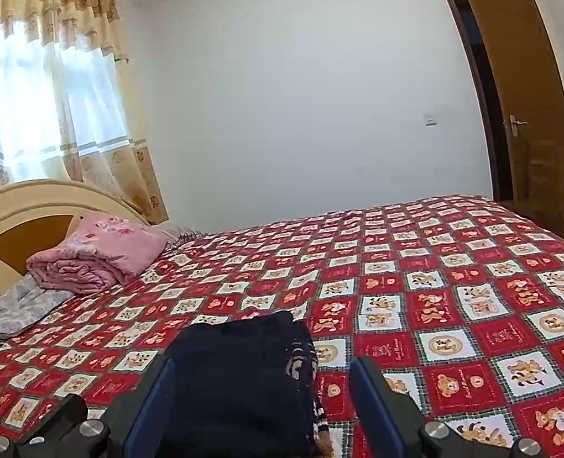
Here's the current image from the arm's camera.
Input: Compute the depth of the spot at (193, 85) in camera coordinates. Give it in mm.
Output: around 2452 millimeters
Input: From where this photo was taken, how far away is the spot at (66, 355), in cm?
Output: around 66.5 centimeters
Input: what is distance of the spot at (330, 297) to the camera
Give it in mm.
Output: around 728 millimeters
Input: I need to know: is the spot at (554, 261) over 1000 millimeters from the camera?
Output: no
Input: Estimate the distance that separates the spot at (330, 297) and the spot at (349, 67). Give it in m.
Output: around 2.114 meters
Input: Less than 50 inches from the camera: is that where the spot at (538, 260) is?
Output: yes
